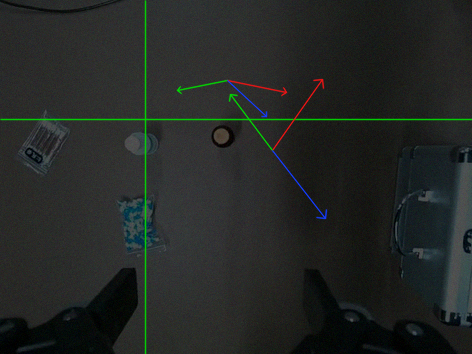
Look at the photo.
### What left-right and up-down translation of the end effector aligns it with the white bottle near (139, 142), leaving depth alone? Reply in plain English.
The offset is 18.5 cm to the left and 7.4 cm up.

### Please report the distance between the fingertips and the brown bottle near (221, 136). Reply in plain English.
Distance is 40.6 cm.

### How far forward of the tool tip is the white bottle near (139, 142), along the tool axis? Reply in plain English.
40.1 cm from the fingertips.

